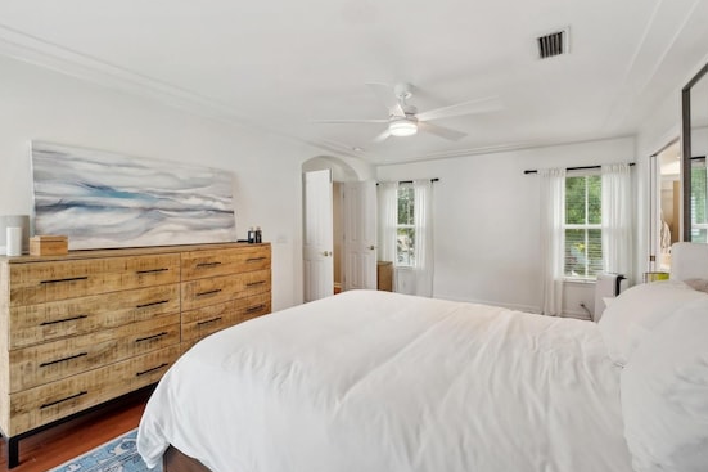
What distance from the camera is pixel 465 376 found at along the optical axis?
3.99ft

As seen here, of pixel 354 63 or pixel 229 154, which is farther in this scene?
pixel 229 154

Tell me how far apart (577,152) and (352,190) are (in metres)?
3.29

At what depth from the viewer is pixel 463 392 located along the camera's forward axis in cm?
110

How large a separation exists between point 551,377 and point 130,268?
2585 mm

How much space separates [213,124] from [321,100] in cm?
124

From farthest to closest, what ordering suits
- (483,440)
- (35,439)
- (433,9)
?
(35,439), (433,9), (483,440)

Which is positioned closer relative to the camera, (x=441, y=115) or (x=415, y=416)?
(x=415, y=416)

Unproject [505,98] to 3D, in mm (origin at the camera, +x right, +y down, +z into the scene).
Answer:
(1357, -1231, 2711)

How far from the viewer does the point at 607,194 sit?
12.7 ft

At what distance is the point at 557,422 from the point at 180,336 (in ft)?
8.45

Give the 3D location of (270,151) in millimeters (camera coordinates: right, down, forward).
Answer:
(-1015, -1047, 3854)

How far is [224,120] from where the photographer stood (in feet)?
10.9

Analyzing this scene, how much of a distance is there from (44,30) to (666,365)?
326cm

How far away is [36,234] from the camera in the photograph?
2.21m

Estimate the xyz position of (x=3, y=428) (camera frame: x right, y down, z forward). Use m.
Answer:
(-2.02, 1.11, 1.93)

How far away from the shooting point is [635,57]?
1994 millimetres

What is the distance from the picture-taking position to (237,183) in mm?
3509

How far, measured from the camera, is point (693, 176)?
201 cm

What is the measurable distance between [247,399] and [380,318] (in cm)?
95

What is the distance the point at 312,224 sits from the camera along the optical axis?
453cm

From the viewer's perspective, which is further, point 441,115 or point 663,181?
point 663,181

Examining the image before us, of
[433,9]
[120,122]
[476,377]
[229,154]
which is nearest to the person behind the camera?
[476,377]
